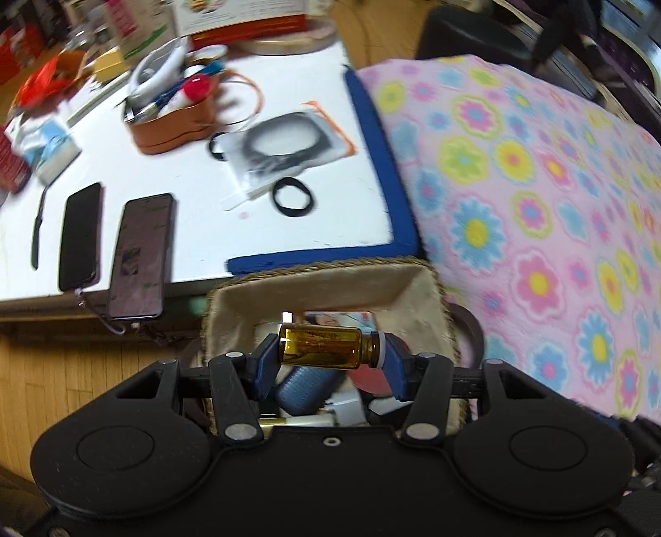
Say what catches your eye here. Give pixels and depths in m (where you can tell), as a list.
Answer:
- flowered blanket (537, 198): 0.286 m
- amber glass bottle (326, 345)

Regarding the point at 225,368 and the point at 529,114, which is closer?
the point at 225,368

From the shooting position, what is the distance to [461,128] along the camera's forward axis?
33.7 cm

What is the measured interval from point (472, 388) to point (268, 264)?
10.61 inches

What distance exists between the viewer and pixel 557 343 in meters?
0.234

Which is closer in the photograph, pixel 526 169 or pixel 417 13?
pixel 526 169

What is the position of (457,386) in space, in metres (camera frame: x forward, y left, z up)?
(0.092, -0.041, -0.039)

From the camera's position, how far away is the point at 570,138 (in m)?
0.359

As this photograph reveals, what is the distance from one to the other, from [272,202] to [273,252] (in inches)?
2.56

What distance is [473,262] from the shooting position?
0.957 feet

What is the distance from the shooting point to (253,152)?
14.55 inches

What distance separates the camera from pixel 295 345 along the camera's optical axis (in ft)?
0.465

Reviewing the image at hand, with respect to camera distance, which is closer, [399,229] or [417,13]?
[399,229]

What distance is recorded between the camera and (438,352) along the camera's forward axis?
0.963 feet

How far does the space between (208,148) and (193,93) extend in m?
0.083

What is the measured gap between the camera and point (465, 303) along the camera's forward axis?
0.973 ft

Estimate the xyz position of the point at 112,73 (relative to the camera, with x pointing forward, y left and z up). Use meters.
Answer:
(0.417, 0.466, 0.411)

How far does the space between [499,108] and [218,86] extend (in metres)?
0.455
